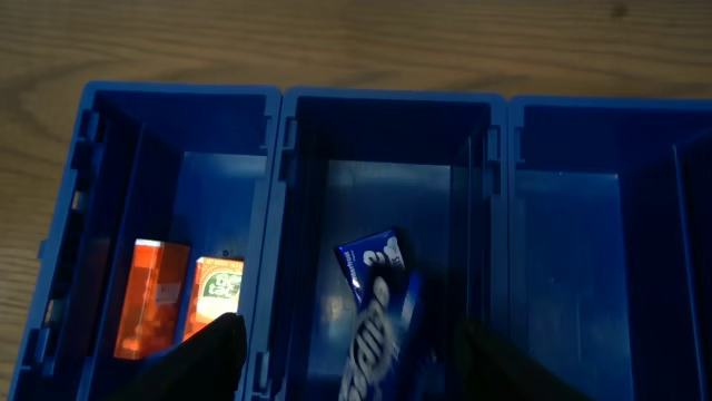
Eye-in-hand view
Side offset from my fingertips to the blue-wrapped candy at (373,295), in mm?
8 mm to the right
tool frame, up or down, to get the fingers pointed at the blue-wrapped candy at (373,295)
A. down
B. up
A. down
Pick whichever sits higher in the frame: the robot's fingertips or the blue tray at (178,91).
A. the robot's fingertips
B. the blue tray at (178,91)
B. the blue tray at (178,91)
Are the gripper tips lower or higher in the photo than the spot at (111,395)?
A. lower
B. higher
B. higher
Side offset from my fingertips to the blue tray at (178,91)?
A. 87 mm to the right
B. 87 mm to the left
B. 87 mm to the left
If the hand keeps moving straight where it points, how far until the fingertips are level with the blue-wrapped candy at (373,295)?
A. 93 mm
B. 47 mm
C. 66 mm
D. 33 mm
C. 66 mm
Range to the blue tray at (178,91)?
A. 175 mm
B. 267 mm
A. 175 mm
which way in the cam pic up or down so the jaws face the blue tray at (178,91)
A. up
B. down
A. up
